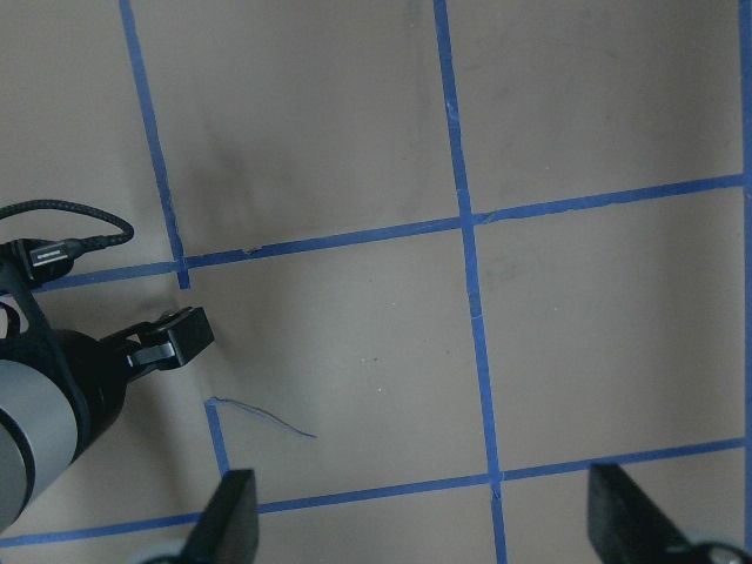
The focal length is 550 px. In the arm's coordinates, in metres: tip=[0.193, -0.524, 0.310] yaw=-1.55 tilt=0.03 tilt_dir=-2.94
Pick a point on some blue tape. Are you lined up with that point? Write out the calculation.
Blue tape: at (170, 212)
Spot straight below the gripper: (393, 303)
Gap right in the picture ≈ -0.184 m
Gap up in the picture ≈ 0.082 m
Picture right, in the arm's axes = (cos(yaw), sin(yaw)) = (cos(-1.55), sin(-1.55)) = (0.021, -1.000)
Picture up, in the arm's axes = (-sin(yaw), cos(yaw)) = (1.000, 0.021)
Move = gap right · picture right + gap up · picture up = -0.184 · (0.021, -1.000) + 0.082 · (1.000, 0.021) = (0.078, 0.186) m
Goal = tip + move = (0.193, -0.524) + (0.078, 0.186) = (0.271, -0.338) m
Length of the move = √(0.078² + 0.186²) = 0.202 m
Lined up (within 0.02 m)? 0.202 ≥ 0.02, so no
